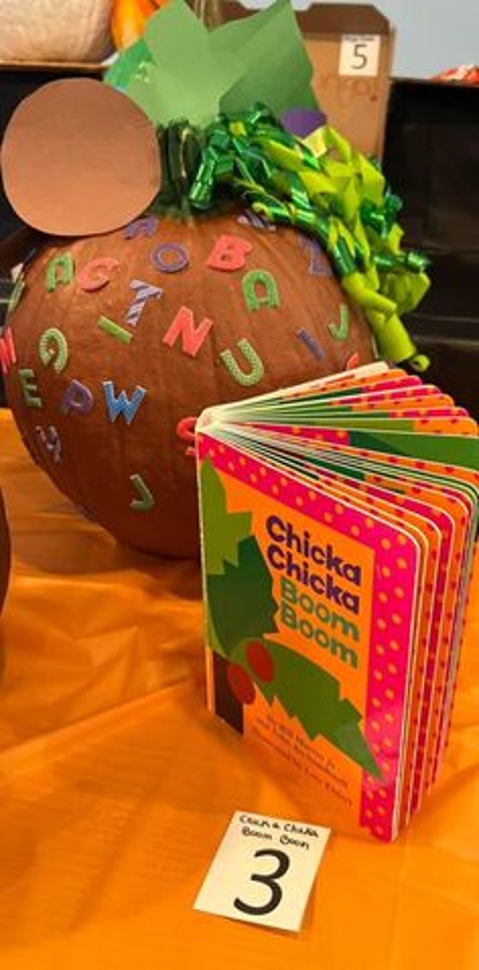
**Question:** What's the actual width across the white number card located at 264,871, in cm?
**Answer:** 7.0

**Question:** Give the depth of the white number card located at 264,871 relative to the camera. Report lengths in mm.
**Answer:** 879

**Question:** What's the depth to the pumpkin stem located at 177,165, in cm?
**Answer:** 104.9

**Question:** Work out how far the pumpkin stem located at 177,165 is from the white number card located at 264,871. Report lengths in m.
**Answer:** 0.474

